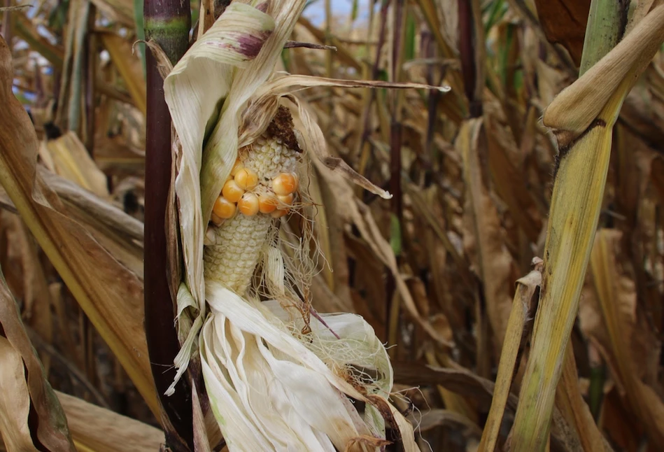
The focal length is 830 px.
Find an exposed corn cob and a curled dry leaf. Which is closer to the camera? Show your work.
Exposed corn cob: at (252, 213), depth ≈ 53.7 cm
Curled dry leaf: at (485, 229), depth ≈ 92.0 cm
Comparison: 53.7 < 92.0
Answer: exposed corn cob
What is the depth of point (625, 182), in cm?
109.1
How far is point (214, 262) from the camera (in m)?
0.55
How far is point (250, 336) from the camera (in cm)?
55.1
